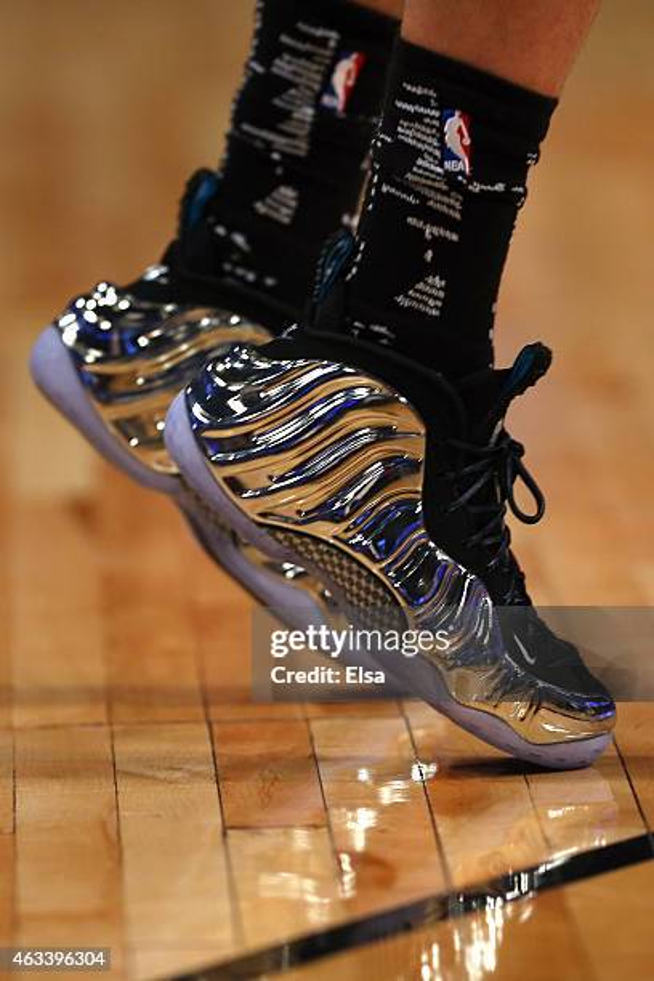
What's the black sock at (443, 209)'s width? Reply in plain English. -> A gripper closing on the black sock at (443, 209) needs an opening of about 0.3ft.
